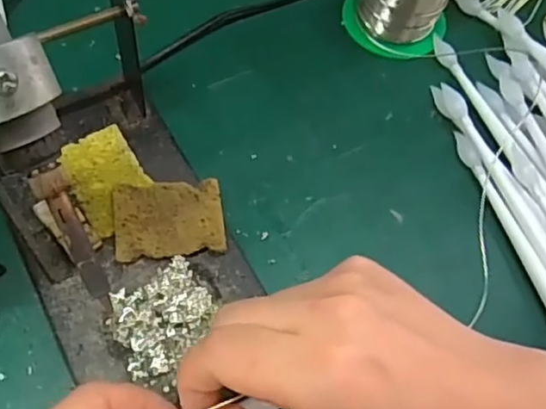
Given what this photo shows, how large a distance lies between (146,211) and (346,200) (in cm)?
11.5

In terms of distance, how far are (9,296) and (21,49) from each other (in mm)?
170

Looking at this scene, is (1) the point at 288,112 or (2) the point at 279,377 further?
(1) the point at 288,112

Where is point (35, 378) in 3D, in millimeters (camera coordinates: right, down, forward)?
(-114, 84, 277)

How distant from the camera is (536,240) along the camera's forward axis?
333 mm

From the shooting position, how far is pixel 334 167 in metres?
0.35

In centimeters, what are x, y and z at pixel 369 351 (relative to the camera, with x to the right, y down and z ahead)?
(3.0, 4.7, 19.4)

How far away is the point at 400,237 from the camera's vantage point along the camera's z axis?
0.34 meters

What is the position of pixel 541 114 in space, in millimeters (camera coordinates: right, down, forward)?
(158, -53, 364)

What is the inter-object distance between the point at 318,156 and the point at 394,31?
0.11m

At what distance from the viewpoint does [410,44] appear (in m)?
0.39

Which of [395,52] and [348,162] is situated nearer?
[348,162]

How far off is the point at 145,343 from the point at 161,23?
0.21 meters

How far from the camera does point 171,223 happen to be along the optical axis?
0.30m

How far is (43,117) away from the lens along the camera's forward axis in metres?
0.18

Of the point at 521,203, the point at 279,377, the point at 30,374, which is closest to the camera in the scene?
the point at 279,377

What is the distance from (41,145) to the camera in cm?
18.2

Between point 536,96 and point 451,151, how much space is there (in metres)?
0.06

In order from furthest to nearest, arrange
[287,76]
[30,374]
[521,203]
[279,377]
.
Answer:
[287,76], [521,203], [30,374], [279,377]

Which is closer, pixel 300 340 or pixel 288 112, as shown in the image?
pixel 300 340

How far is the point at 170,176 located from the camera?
0.32 metres

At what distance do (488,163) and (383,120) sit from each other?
0.06 m

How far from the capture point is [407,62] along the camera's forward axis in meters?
0.39
